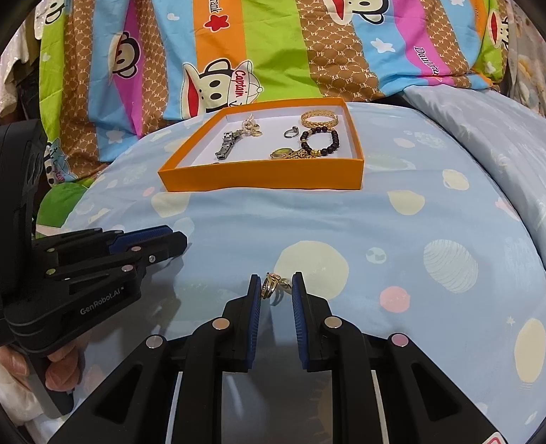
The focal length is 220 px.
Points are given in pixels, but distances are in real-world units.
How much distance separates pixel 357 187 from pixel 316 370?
156 mm

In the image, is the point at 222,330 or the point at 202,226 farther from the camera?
the point at 202,226

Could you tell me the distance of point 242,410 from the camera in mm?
84

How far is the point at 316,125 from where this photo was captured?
28.3cm

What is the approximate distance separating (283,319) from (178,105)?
0.580 metres

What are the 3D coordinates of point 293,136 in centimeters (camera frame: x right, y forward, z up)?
(2.8, 27.8, 11.4)

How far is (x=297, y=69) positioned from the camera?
43.7 centimetres

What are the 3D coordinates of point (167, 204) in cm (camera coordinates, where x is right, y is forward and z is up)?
(-11.3, 21.5, 1.9)

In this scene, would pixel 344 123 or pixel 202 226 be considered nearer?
pixel 202 226

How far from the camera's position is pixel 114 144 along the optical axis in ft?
1.723

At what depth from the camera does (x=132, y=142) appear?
0.556 metres

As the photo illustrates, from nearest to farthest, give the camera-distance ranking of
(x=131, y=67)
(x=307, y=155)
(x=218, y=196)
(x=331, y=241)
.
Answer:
(x=331, y=241), (x=218, y=196), (x=307, y=155), (x=131, y=67)

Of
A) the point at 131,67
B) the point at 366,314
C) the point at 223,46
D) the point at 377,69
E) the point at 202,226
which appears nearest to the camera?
the point at 366,314

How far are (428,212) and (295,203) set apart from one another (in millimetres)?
117

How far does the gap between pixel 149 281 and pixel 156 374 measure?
124mm

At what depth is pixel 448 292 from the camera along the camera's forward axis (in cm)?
10.4

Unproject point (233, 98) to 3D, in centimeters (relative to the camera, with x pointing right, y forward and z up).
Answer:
(-9.6, 45.8, 29.4)

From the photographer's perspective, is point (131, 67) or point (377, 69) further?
point (131, 67)

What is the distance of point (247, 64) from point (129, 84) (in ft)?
1.372

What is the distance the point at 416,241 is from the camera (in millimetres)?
136

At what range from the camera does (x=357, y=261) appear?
5.37 inches

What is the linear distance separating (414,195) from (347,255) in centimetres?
9.5

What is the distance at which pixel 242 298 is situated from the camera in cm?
9.6
